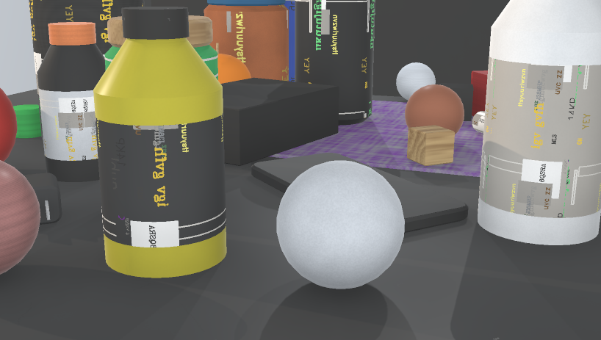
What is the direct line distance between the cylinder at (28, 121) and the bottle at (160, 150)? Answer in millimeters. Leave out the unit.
339

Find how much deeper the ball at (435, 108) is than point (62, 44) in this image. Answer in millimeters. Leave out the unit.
91

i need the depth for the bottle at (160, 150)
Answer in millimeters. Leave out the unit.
318

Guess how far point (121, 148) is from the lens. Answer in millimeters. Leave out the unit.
320

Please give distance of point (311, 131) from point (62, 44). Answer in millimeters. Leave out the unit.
209

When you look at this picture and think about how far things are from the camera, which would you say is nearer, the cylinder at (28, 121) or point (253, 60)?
cylinder at (28, 121)

